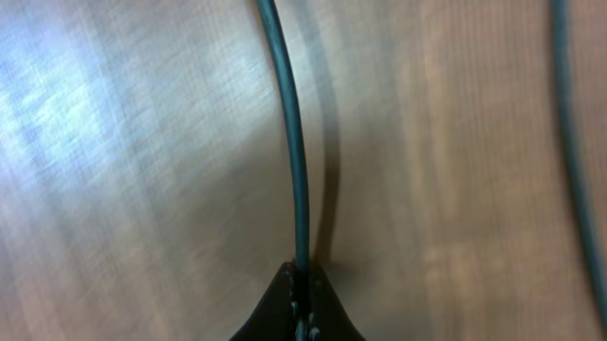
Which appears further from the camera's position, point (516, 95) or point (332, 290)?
point (516, 95)

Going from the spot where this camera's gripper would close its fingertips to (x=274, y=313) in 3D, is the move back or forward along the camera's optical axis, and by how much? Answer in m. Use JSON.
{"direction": "back", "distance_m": 0.032}

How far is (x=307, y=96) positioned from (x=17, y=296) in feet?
0.367

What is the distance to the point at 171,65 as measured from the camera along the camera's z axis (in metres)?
0.092

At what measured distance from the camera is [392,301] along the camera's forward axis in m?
0.107

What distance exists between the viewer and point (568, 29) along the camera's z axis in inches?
3.98

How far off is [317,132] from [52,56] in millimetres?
81

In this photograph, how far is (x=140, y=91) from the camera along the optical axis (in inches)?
3.63

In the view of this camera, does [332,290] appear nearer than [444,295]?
Yes

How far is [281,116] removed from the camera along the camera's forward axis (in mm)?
97

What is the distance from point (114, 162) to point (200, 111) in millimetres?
31

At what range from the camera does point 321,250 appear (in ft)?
0.336

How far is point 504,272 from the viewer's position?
0.358ft

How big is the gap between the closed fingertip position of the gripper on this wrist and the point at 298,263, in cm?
0.6

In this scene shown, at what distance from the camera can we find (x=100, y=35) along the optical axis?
90mm

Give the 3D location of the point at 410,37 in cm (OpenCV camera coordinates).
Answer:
(3.4, -4.3, 9.7)

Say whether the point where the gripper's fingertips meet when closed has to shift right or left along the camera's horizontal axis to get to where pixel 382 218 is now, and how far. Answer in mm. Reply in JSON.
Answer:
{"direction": "right", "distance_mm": 27}

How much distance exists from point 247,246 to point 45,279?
0.211ft

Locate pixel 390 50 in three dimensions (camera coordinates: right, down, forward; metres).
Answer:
(0.027, -0.038, 0.097)

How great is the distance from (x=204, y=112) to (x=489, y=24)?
0.315 ft

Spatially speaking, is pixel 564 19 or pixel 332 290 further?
pixel 564 19

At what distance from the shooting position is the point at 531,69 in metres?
0.102

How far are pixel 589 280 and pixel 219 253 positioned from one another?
0.439 feet

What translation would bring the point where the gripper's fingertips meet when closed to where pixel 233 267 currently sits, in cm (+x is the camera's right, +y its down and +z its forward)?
(-2.2, -0.2, 0.6)

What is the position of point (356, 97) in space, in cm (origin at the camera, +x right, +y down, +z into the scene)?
(1.7, -2.4, 9.8)
